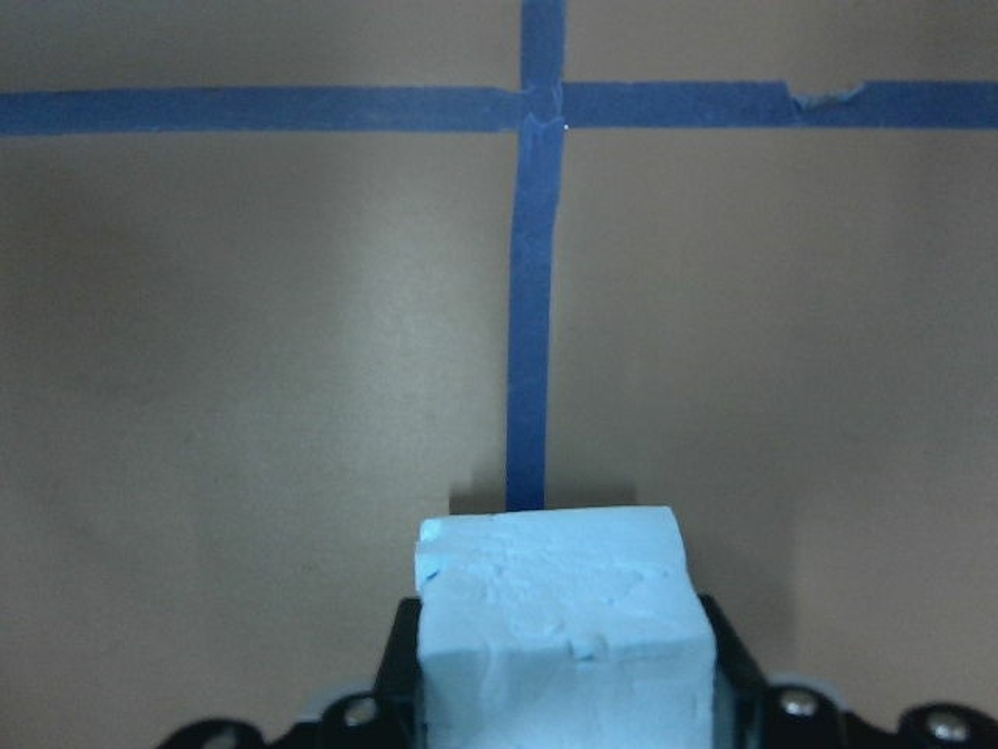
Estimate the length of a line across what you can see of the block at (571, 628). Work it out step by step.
Physical size ≈ 5.4 cm
Edges: (420, 628), (710, 628)
Apparent size = 710 - 420 = 290 px
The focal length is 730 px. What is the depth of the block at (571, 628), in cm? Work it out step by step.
Distance from the camera = focal length · physical size / apparent size = 730 · 5.4 / 290 = 13.6 cm
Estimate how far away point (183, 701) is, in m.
0.212
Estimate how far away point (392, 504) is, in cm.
19.1
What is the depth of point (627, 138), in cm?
16.6
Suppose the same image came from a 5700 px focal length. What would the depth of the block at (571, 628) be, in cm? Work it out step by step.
Distance from the camera = focal length · physical size / apparent size = 5700 · 5.4 / 290 = 106.1 cm
